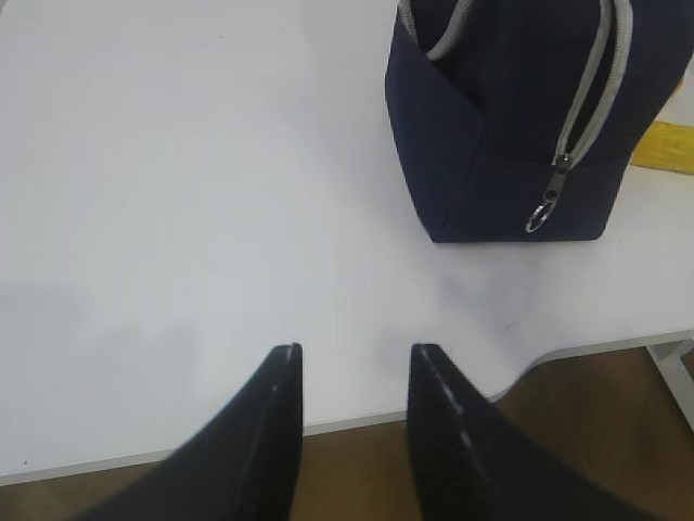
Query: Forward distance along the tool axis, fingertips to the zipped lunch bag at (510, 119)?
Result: 21.9 cm
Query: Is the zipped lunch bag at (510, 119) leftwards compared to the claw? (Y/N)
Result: N
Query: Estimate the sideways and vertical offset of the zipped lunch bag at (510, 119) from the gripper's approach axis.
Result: 9.1 cm to the right, 3.1 cm up
